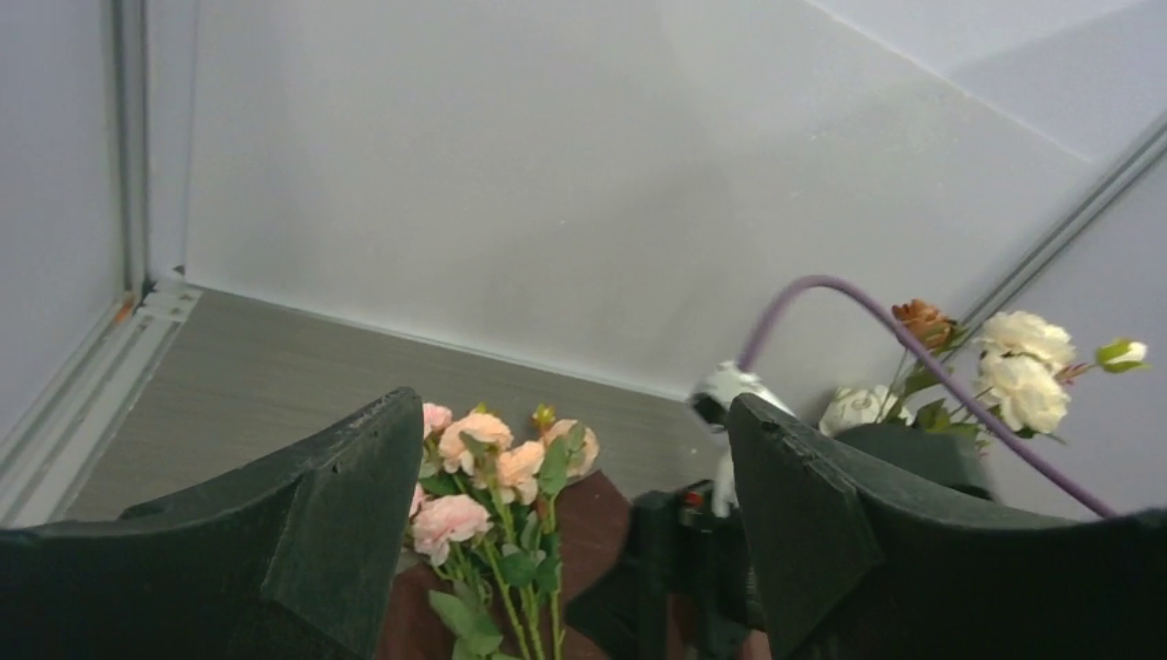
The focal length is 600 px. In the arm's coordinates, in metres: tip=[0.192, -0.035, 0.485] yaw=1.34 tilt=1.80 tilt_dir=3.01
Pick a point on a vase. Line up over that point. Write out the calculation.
Vase: at (937, 457)
Going straight down, the gripper lands: below the picture
Gap right in the picture ≈ 0.162 m
Gap up in the picture ≈ 0.050 m
Picture right, in the arm's axes = (cos(yaw), sin(yaw)) = (cos(1.34), sin(1.34)) = (0.229, 0.973)
Picture up, in the arm's axes = (-sin(yaw), cos(yaw)) = (-0.973, 0.229)
Move = gap right * picture right + gap up * picture up = 0.162 * (0.229, 0.973) + 0.050 * (-0.973, 0.229) = (-0.012, 0.169) m
New position = tip + move = (0.192, -0.035) + (-0.012, 0.169) = (0.180, 0.134) m
Distance to move = sqrt((-0.012)^2 + 0.169^2) = 0.169 m
Lined up before the move (within 0.02 m)? 0.169 >= 0.02, so no
